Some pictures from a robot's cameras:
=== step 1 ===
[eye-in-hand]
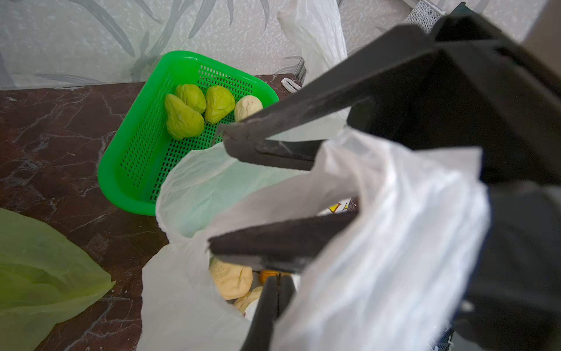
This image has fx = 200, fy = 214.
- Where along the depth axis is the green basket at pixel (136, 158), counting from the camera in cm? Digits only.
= 32.5
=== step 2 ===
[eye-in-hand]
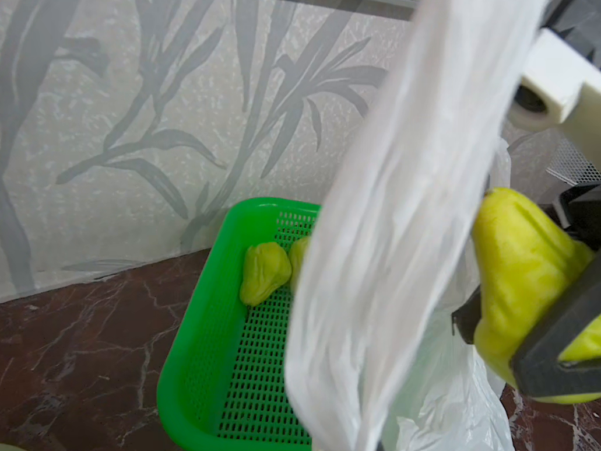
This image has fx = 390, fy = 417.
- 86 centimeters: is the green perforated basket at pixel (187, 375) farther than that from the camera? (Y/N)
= N
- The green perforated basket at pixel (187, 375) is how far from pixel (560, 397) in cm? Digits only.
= 32.4
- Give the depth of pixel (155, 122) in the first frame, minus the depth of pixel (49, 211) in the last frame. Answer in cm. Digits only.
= -16.3
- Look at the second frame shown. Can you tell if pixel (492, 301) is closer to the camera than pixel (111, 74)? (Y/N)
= Y
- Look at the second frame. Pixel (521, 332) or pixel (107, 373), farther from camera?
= pixel (107, 373)
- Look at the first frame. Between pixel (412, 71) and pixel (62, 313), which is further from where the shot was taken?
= pixel (62, 313)
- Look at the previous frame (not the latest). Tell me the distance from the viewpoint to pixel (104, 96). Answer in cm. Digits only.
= 41.8
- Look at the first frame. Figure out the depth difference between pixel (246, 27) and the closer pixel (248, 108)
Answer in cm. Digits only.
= 9.1
